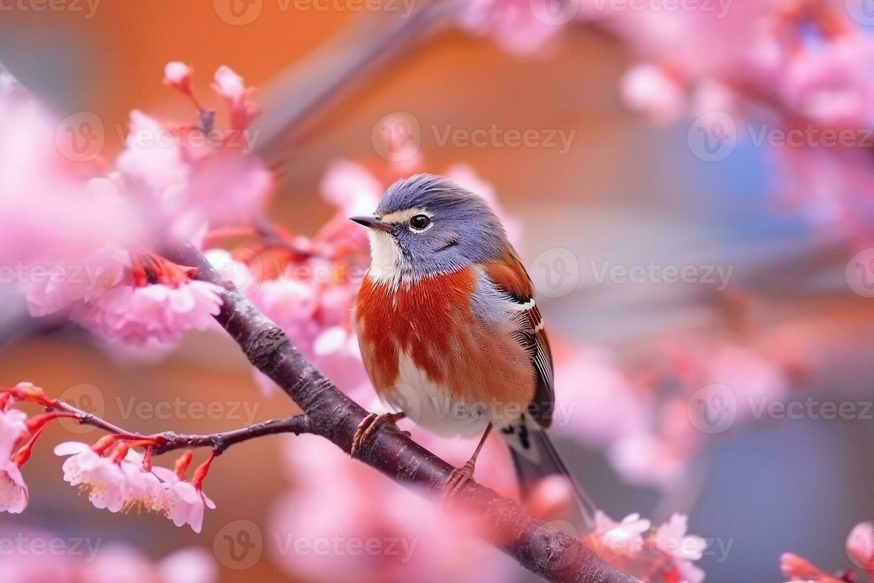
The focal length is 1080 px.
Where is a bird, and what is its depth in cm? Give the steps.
Pixel: (455, 329)
Endpoints: (400, 179), (524, 494)
Apparent size = √((524 − 400)² + (494 − 179)²) = 339 px
Physical size ≈ 9.2 cm
Distance from the camera = focal length × physical size ÷ apparent size = 1080 × 9.2 ÷ 339 = 29.3 cm
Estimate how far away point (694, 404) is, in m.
0.39
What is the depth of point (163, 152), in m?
0.27
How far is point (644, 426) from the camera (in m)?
0.40
